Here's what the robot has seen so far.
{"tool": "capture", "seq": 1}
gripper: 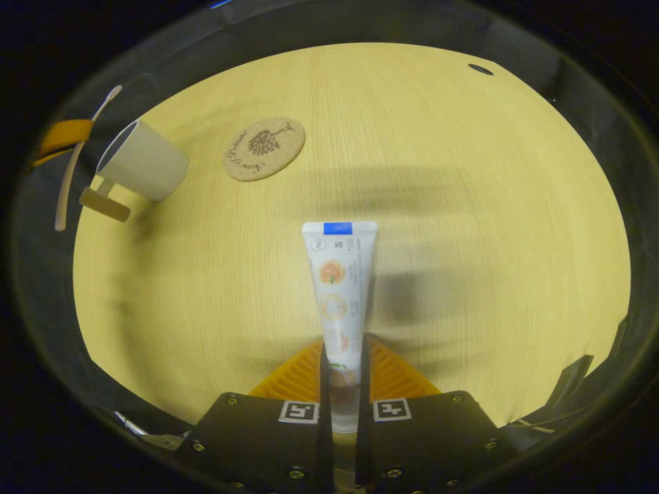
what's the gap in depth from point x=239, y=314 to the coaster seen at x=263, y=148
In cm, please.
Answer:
2.9
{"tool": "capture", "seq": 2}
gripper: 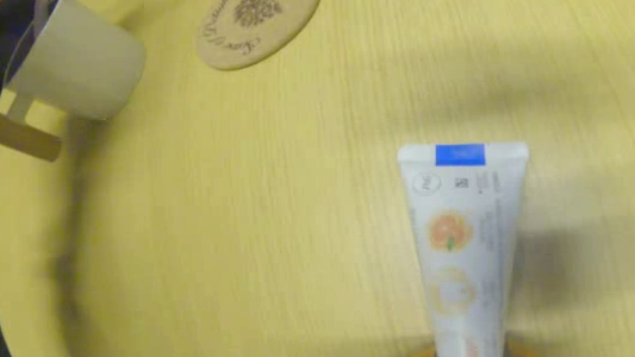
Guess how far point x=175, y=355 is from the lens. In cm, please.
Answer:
20.4
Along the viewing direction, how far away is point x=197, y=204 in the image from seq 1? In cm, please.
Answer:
19.6
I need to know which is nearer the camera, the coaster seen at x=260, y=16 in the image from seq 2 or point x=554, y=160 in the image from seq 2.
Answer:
point x=554, y=160 in the image from seq 2
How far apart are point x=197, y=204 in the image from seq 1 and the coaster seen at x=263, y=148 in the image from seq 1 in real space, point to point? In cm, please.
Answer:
9.4
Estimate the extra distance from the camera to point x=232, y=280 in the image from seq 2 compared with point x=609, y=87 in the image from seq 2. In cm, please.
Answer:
6.1
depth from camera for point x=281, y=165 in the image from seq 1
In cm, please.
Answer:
18.3
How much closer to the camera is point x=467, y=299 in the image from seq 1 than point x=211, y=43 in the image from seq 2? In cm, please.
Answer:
9.7
